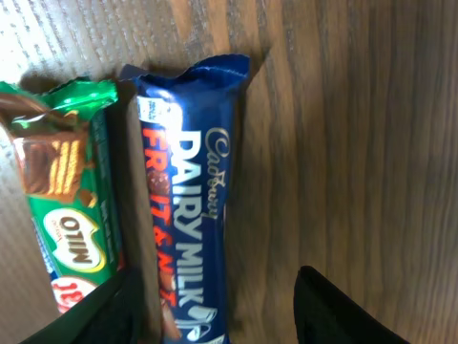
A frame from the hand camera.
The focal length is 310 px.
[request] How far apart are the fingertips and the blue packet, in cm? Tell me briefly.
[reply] About 5.5 centimeters from the blue packet.
